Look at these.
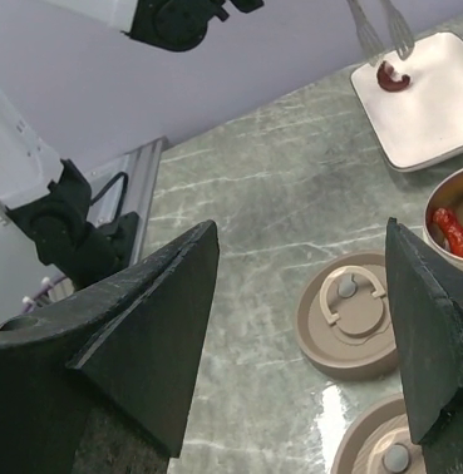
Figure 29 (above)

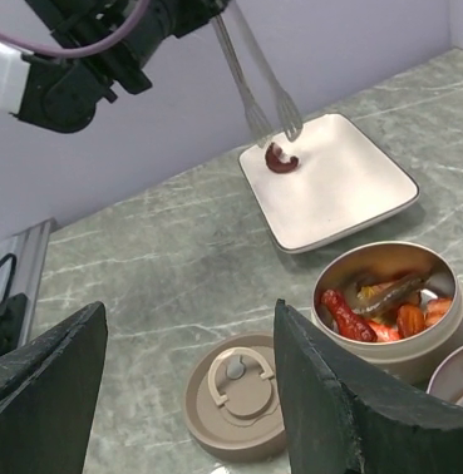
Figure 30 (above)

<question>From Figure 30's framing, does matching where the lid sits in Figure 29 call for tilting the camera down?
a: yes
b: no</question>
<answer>a: yes</answer>
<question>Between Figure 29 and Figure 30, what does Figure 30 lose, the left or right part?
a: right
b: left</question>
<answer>b: left</answer>
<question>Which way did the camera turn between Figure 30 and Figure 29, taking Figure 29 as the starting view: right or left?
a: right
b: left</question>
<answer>a: right</answer>
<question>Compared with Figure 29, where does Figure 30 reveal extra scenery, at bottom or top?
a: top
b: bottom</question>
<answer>a: top</answer>
